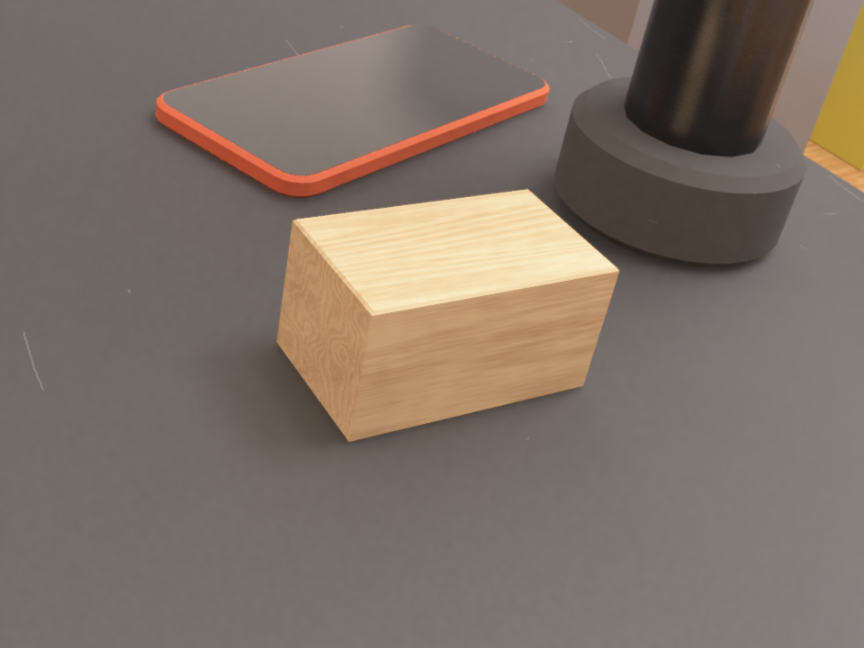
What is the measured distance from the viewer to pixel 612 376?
0.344 metres

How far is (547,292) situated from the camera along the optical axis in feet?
1.002

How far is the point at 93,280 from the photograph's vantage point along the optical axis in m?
0.337

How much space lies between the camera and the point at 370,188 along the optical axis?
411mm

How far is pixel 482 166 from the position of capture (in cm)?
44.0

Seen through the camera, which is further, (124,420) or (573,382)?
(573,382)

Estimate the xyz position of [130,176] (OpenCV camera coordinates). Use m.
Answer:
(-0.098, -0.048, 0.388)

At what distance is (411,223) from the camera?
31.5 cm

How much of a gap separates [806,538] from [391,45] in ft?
0.929

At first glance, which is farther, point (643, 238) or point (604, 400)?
point (643, 238)

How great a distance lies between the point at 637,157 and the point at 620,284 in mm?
42

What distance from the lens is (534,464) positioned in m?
0.306

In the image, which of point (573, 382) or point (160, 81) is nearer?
point (573, 382)

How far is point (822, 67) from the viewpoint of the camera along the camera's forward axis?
1.660 metres

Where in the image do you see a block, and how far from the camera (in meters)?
(440, 309), 0.288 meters

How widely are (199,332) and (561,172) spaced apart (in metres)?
0.156

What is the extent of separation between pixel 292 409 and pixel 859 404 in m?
0.169

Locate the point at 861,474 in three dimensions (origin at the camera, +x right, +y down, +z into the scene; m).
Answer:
(0.117, 0.041, 0.327)
